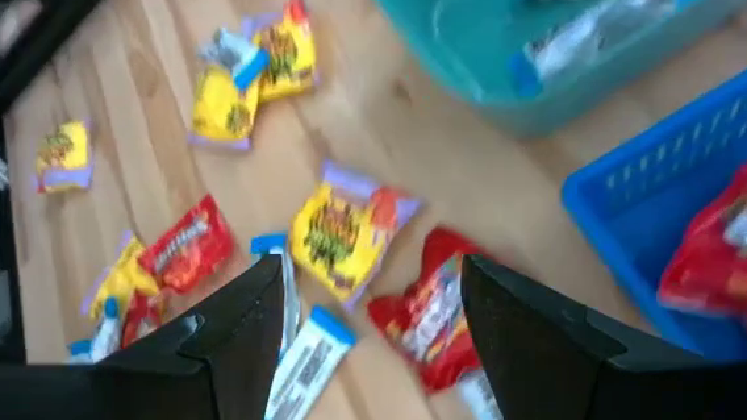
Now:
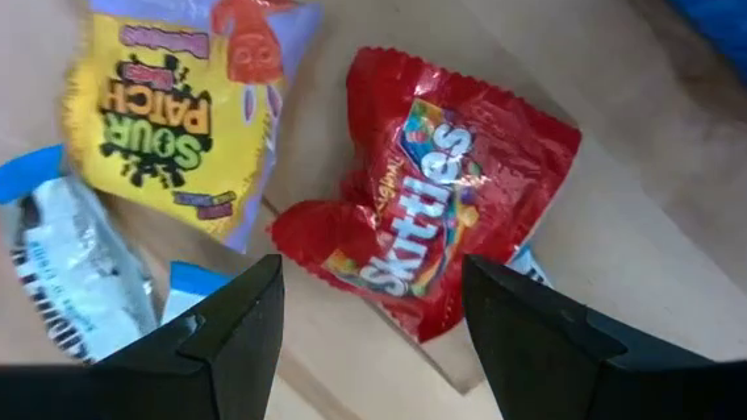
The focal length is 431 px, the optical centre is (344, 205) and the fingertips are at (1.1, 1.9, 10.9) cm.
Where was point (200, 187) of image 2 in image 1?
[340, 271]
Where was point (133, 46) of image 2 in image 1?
[334, 198]
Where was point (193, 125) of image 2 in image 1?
[347, 241]
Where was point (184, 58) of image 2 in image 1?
[353, 209]
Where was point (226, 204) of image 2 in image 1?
[350, 283]
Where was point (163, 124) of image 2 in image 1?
[334, 236]
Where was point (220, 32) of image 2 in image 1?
[373, 201]
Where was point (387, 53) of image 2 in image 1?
[448, 229]
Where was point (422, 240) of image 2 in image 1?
[436, 328]
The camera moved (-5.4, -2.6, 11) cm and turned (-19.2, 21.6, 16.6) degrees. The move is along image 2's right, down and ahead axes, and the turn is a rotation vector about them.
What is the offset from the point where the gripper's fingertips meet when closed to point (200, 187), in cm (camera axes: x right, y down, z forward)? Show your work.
In image 1: (340, 271)
Lens distortion: small
Corrected for the turn = (340, 271) rotated by (19.2, -21.6, -16.6) degrees = (168, 149)
Parallax in y = 149 - 187 = -38 px
Pixels from centre = 149 - 205 = -56 px
Depth = (focal length × move down - pixels from centre × move ahead) / parallax = (431 × (-2.6) - (-56) × 11) / (-38) = (-1120.6 - (-616)) / (-38) = -504.6 / (-38) = 13.3 cm
Right of the camera = (x - centre x) × depth / focal length = (200 - 344) × 13.3 / 431 = -4.4 cm
Down from the camera = (y - centre y) × depth / focal length = (187 - 205) × 13.3 / 431 = -0.6 cm
From the fingertips = (right, down, depth) - fingertips = (-4.4, -0.6, 13.3) - (1.1, 1.9, 10.9) = (-5.5, -2.5, 2.4) cm
Would closing now pinch that exact spot? no
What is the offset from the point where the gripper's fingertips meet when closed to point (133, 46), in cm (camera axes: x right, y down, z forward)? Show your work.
In image 1: (334, 198)
Lens distortion: small, but the point shifts too little to triangulate reliably
Estimated depth ≈ 12.4 cm
Right of the camera = (x - centre x) × depth / focal length = (133 - 344) × 12.4 / 431 = -6.1 cm
Down from the camera = (y - centre y) × depth / focal length = (46 - 205) × 12.4 / 431 = -4.6 cm
From the fingertips = (right, down, depth) - fingertips = (-6.1, -4.6, 12.4) - (1.1, 1.9, 10.9) = (-7.2, -6.5, 1.5) cm
Would closing now pinch that exact spot? no
